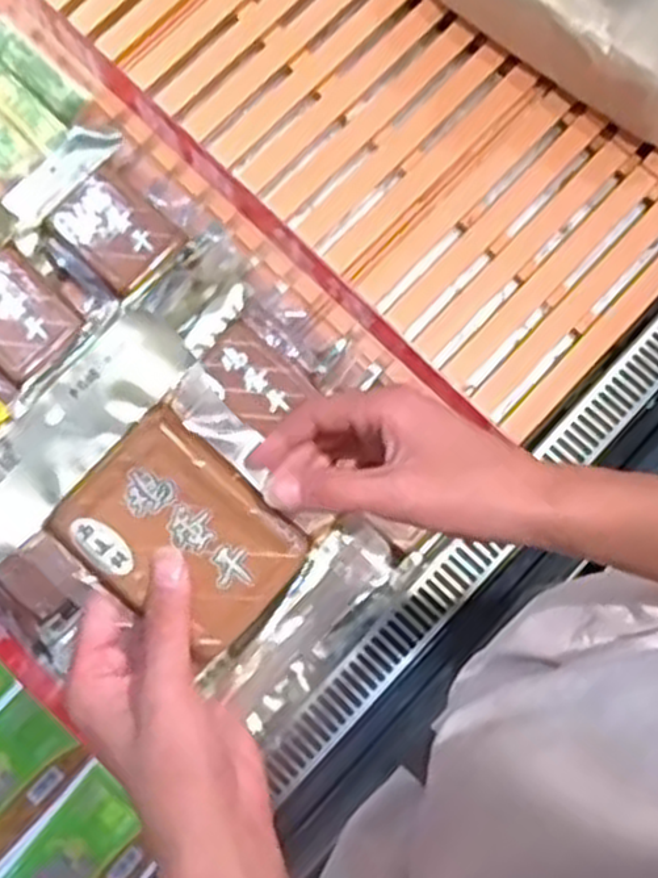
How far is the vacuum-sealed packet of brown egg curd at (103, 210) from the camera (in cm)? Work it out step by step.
Edge pixels: (46, 157), (156, 270)
Actual size ≈ 13.4 cm
Apparent size = √((156 - 46)² + (270 - 157)²) = 158 px
Focal length ≈ 990 px
Distance = focal length · actual size / apparent size = 990 · 13.4 / 158 = 84.0 cm
